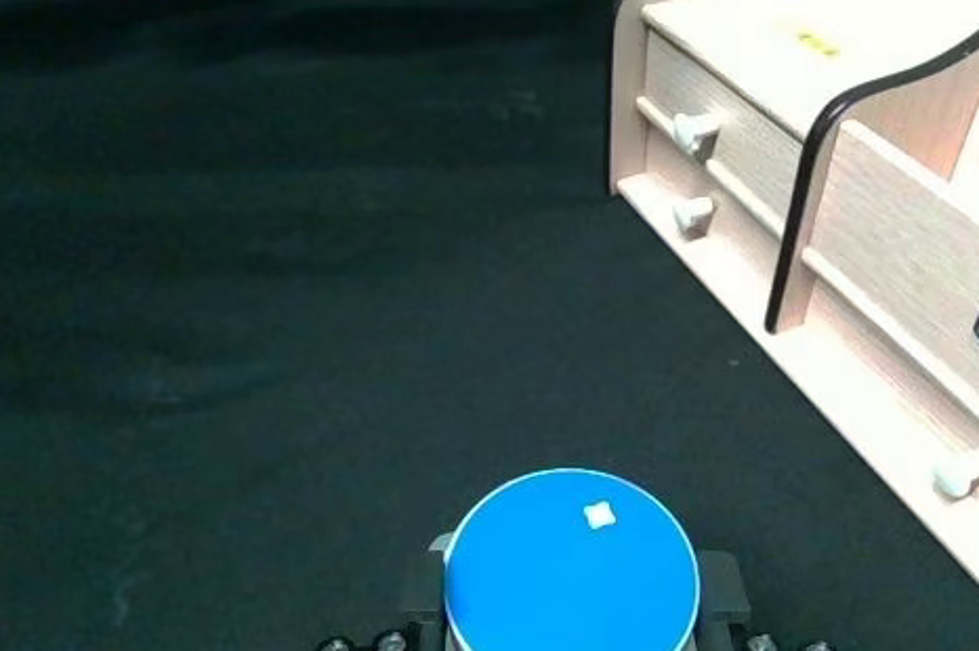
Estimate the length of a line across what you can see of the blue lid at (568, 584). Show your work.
Physical span ~ 4.6 cm
Edges: (446, 584), (698, 584)
Span in pixels = 698 - 446 = 252 px
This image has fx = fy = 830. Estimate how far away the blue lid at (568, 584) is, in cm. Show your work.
Distance = focal length * physical span / span in pixels = 830 * 4.6 / 252 = 15.2 cm
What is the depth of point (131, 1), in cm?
54.2
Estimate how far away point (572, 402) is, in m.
0.281
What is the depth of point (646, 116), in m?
0.337
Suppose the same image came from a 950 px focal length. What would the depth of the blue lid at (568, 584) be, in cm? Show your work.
Distance = focal length * physical span / span in pixels = 950 * 4.6 / 252 = 17.3 cm
